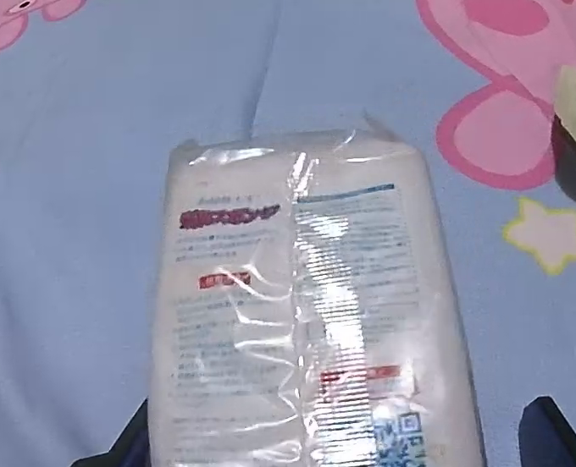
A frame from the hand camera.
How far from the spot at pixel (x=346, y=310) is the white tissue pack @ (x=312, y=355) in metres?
0.011 m
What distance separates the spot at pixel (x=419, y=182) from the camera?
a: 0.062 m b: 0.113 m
b
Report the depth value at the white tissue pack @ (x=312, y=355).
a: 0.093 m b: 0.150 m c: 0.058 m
a
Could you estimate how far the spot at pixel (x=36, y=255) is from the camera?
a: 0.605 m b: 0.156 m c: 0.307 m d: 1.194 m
b
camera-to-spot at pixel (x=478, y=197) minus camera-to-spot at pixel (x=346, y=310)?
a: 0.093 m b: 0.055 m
b
